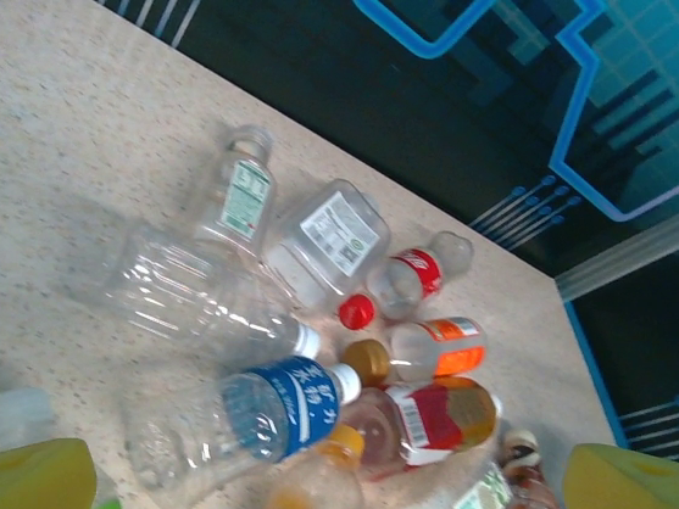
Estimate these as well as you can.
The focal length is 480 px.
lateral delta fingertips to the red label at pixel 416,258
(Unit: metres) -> 0.087 m right
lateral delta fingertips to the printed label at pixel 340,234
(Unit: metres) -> 0.011 m right
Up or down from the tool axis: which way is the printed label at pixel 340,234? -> down
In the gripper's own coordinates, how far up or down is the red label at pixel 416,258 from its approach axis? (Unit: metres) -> 0.112 m down
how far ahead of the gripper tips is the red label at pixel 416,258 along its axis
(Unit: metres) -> 0.369 m
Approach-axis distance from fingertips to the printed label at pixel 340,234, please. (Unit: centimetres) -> 33.6 cm
